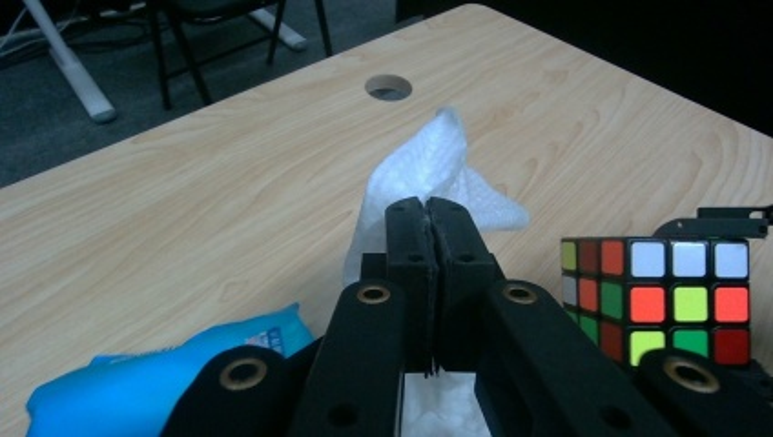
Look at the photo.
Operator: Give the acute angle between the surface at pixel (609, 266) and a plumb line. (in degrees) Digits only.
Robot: 1
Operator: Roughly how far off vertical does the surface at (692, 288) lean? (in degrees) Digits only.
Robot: 52
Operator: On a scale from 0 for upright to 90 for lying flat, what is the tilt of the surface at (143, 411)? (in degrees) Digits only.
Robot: 86
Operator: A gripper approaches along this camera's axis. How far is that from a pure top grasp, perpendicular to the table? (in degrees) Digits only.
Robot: 39
